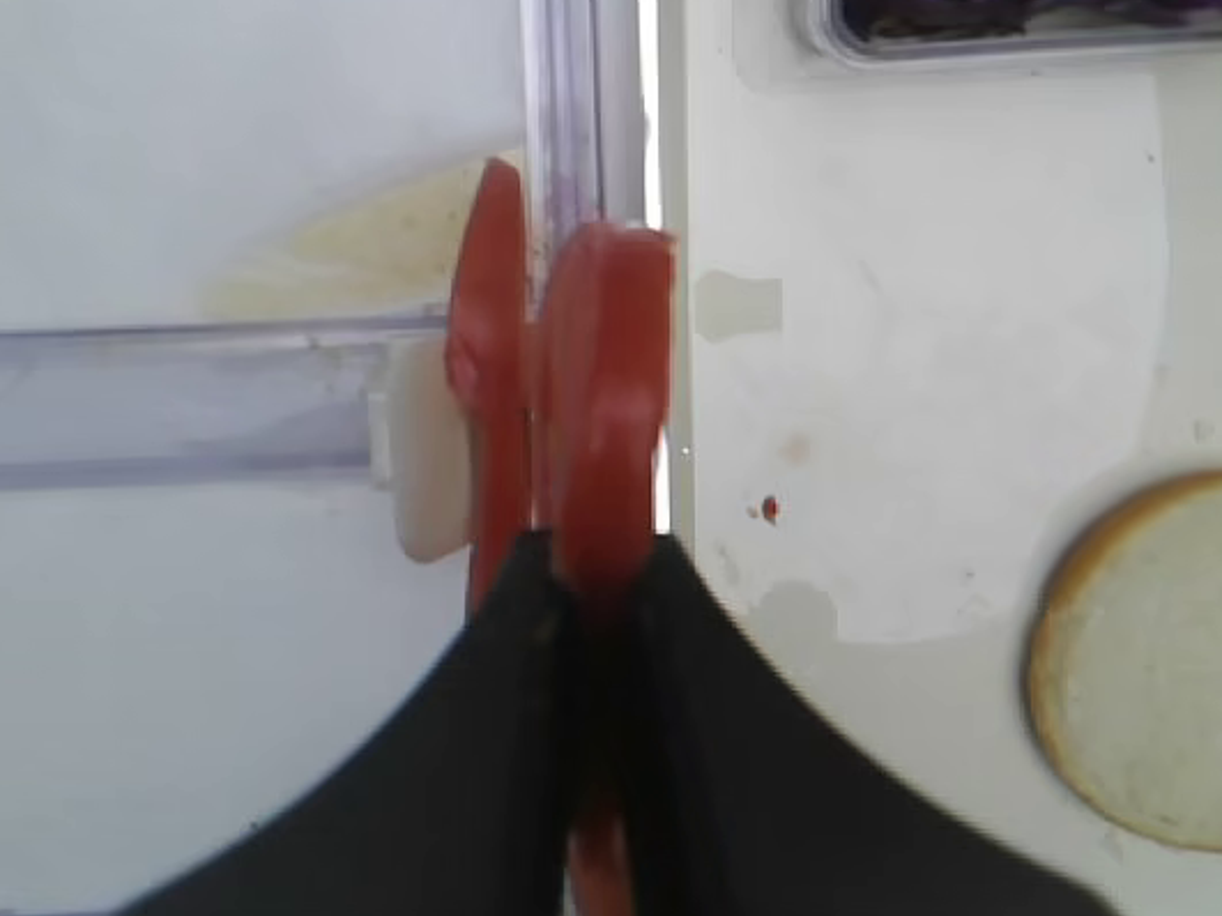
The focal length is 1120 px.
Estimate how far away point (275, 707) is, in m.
0.258
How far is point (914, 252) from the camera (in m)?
0.240
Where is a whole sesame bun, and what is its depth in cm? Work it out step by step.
Location: (1179, 636)
Edges: (1175, 482), (1175, 845)
Size in the image = 845 - 482 = 363 px
Actual size: about 8.3 cm
Distance = focal length * actual size / size in the image = 1120 * 8.3 / 363 = 25.6 cm
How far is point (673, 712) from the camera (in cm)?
8.1
